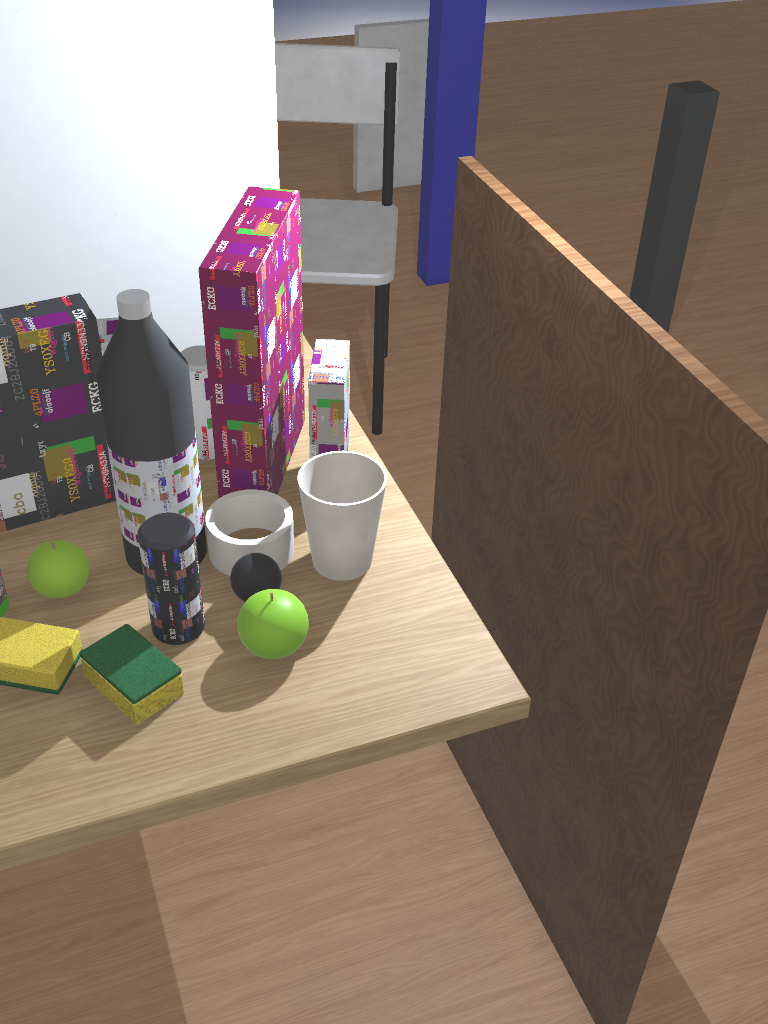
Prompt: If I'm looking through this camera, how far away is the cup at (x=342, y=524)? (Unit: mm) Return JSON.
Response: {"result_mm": 1125}

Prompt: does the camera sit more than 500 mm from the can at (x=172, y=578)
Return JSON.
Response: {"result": true}

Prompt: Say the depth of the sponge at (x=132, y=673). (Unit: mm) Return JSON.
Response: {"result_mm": 1032}

